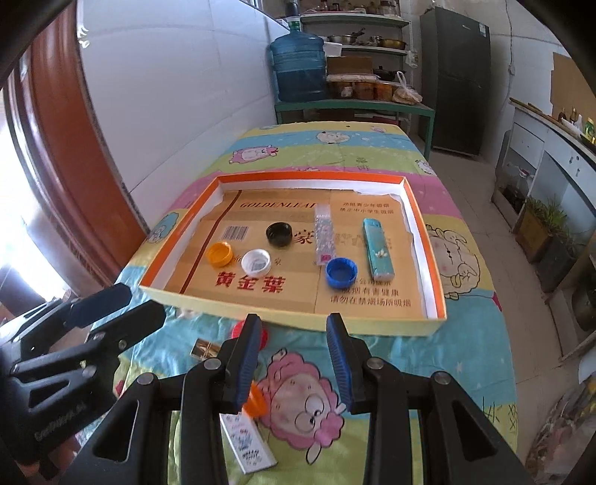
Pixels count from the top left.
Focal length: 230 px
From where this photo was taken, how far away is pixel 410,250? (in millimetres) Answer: 239 mm
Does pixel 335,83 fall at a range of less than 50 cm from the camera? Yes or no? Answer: no
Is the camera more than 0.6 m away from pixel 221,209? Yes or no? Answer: no
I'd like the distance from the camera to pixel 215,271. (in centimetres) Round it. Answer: 25 cm
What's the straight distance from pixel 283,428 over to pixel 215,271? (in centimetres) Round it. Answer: 18 cm
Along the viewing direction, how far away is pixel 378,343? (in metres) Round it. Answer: 0.18 m
